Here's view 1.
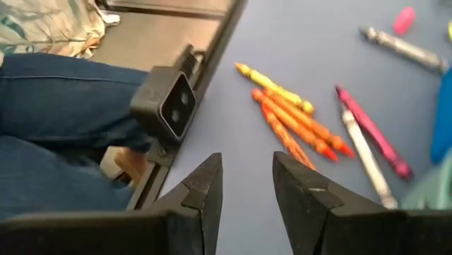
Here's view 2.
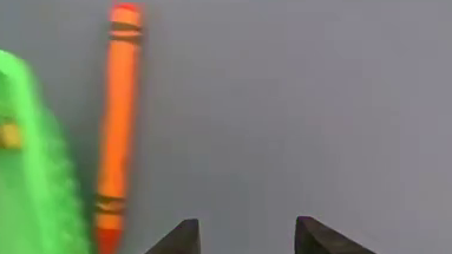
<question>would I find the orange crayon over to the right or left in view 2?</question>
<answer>Left</answer>
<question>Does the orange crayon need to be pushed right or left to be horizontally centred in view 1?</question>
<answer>Left</answer>
